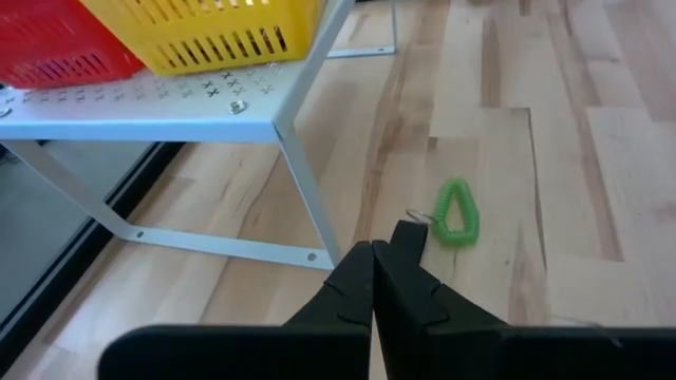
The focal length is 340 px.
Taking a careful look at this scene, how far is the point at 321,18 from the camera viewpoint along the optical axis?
0.202 m

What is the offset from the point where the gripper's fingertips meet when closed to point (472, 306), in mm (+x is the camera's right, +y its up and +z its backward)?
(15, -3, 44)

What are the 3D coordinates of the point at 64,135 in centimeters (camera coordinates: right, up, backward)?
(-15.7, 3.3, -19.2)

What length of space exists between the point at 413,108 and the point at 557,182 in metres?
0.151

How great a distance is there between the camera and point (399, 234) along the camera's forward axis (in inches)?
9.17

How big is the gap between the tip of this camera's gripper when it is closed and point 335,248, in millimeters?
137

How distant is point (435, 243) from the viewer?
0.245 meters

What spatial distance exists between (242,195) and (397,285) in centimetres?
26.7

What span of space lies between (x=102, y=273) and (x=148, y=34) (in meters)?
0.224

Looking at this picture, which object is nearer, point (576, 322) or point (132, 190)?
point (576, 322)

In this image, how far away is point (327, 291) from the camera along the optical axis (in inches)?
2.79

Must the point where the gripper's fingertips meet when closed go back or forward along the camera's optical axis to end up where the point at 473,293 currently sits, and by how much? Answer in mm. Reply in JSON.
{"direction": "forward", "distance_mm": 107}

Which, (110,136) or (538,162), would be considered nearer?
(110,136)

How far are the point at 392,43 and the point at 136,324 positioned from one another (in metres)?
0.412

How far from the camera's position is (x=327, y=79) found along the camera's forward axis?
0.422m

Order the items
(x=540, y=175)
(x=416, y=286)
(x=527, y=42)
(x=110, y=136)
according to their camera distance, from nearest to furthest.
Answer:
(x=416, y=286), (x=110, y=136), (x=540, y=175), (x=527, y=42)

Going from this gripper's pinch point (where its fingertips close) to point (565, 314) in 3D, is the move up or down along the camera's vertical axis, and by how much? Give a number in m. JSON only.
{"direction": "down", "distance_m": 0.051}

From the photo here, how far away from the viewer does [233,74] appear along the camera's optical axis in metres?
0.182

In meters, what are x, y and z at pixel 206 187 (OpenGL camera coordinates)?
(-0.133, 0.006, -0.338)

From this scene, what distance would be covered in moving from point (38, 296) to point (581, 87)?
1.647 ft

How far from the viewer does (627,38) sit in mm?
349

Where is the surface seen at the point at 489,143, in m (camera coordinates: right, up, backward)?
(0.130, 0.044, -0.297)

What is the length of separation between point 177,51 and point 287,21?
0.200 feet

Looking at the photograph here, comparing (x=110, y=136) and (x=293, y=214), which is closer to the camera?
(x=110, y=136)

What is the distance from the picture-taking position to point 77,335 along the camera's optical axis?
0.257m

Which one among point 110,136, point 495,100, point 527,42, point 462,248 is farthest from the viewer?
point 527,42

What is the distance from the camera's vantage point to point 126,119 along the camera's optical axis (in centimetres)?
17.3
